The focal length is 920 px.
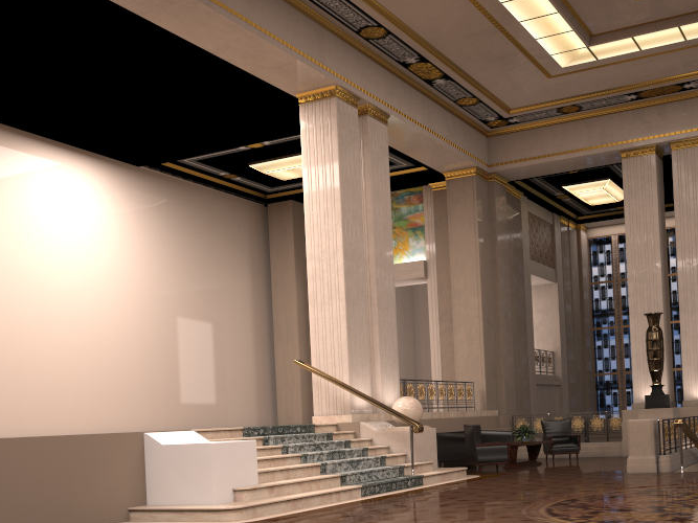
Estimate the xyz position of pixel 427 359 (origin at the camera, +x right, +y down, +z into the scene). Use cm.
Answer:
(249, 309, 2923)

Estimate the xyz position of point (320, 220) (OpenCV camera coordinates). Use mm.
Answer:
(-445, -646, 15308)

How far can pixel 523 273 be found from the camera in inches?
881

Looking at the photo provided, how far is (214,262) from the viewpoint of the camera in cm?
2127

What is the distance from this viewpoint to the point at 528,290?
22608 millimetres

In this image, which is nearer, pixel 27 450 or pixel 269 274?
pixel 27 450

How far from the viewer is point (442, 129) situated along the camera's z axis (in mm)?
18750

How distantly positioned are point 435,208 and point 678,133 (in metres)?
5.56

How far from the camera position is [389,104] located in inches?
664

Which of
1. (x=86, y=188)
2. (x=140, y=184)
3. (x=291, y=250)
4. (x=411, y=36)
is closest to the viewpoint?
(x=411, y=36)

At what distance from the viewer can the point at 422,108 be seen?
18.0 meters

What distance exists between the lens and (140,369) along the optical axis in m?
18.7

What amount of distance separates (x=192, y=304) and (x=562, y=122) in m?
8.84

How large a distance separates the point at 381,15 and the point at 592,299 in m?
14.3

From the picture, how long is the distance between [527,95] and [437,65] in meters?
2.72

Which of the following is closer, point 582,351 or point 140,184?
point 140,184

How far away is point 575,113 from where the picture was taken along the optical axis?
1981 cm

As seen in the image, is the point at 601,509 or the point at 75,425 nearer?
the point at 601,509

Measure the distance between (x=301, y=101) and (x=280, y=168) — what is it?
430cm

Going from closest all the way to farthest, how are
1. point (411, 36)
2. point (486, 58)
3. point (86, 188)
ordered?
point (411, 36) < point (486, 58) < point (86, 188)

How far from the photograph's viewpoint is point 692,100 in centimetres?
1870

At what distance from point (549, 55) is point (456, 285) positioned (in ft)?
17.6

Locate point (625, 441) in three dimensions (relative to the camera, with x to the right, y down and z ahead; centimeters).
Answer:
(565, 364, 1822)
